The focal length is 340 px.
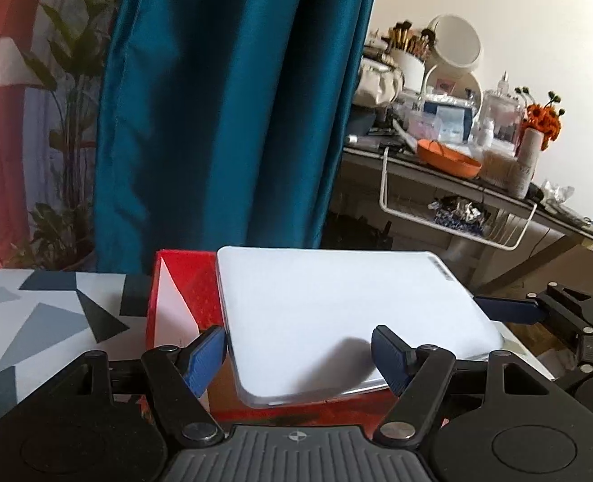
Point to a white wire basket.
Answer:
[457,213]

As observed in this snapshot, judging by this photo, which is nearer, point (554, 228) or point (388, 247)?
point (554, 228)

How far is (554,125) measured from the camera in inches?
32.45

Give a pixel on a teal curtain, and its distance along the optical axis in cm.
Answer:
[232,96], 39.6 cm

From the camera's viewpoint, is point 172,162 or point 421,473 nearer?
point 421,473

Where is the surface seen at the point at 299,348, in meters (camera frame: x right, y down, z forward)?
(0.001, 0.049, 0.148)

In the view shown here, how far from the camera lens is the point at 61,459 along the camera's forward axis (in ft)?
0.134

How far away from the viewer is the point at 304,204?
573mm

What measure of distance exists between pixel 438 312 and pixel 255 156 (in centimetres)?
36.3

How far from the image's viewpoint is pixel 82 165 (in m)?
0.866

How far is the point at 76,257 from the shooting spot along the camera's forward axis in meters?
0.939

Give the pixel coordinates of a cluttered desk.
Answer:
[462, 146]

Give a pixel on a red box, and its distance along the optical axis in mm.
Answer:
(182, 294), 395 mm

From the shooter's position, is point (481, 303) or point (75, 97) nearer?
point (481, 303)

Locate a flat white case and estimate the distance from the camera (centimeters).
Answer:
(341,312), 17.1 centimeters

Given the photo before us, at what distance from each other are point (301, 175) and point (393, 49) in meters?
0.622

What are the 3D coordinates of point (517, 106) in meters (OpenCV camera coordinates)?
(0.719, -0.444, 0.862)

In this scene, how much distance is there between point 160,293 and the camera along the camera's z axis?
1.056 ft

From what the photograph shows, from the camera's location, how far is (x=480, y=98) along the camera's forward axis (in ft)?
2.931

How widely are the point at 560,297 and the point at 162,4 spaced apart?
1.611 ft

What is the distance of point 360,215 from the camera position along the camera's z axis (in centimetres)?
122.1

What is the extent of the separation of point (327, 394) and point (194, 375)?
0.210 ft
